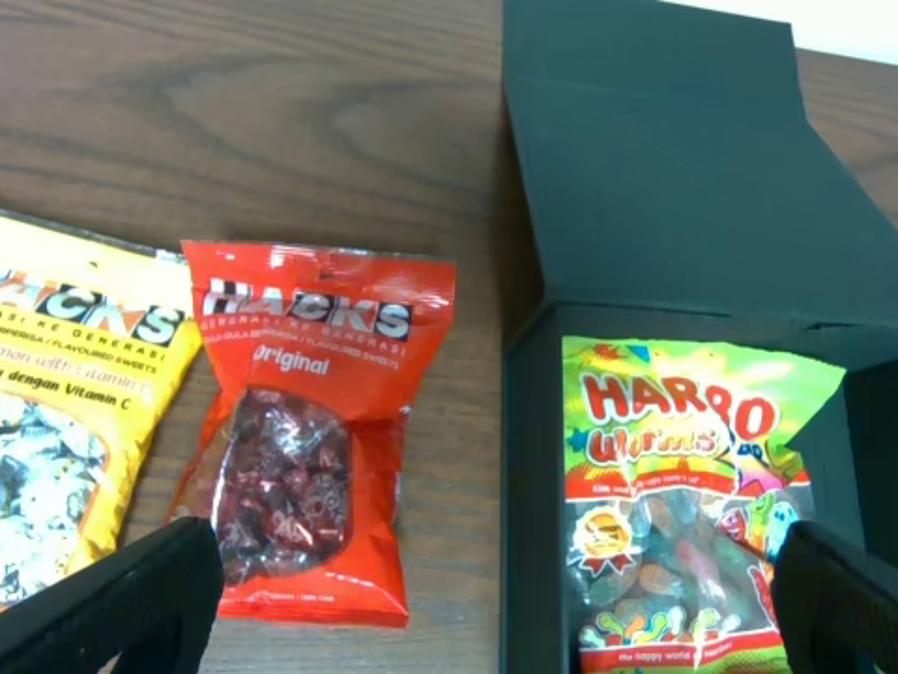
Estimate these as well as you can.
From the middle of the image, which direction, left or right, should a sideways sweep go so that it meets the yellow packet at (45, 345) on its way to the border?
left
If you cut the photo in half but wanted to keep the yellow packet at (45, 345), which half would you throw away, left or right?
right
